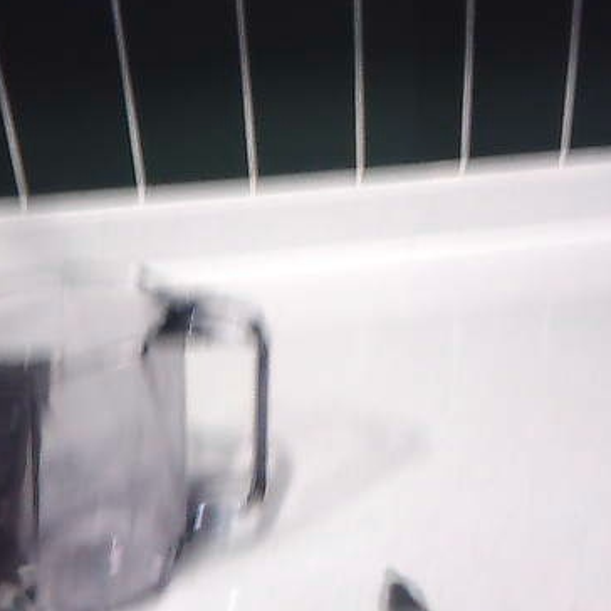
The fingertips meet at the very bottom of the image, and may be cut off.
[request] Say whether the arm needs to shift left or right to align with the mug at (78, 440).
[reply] left
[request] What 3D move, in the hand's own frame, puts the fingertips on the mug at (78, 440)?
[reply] 57 millimetres left, 75 millimetres down, 112 millimetres forward
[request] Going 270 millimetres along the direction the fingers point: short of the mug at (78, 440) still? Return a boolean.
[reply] false
